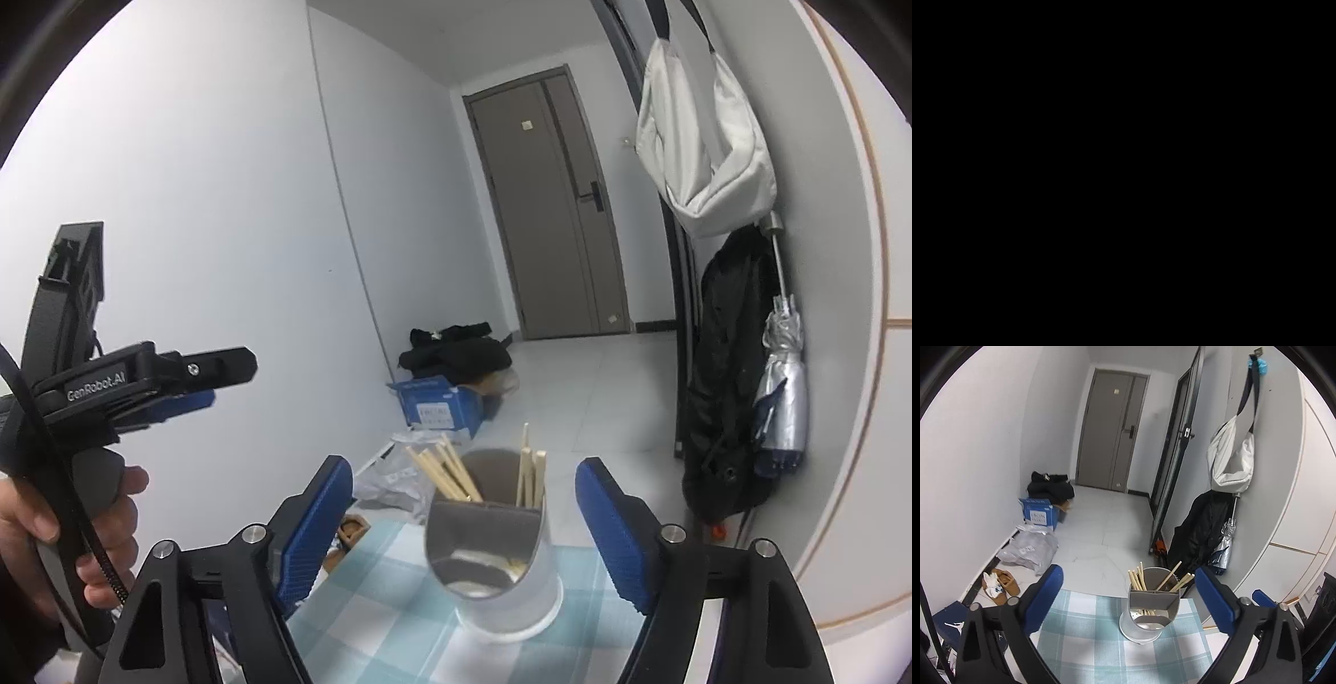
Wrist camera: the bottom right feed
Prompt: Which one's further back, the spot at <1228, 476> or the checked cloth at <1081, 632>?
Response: The spot at <1228, 476>.

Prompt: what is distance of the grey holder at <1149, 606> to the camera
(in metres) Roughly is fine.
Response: Approximately 0.31 m.

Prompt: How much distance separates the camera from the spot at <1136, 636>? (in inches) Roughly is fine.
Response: Approximately 12 in.

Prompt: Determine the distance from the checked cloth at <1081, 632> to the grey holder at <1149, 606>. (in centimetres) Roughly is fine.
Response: Approximately 18 cm.

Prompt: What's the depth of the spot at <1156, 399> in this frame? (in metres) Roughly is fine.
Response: Approximately 1.77 m.

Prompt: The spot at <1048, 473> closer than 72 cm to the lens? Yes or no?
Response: No.

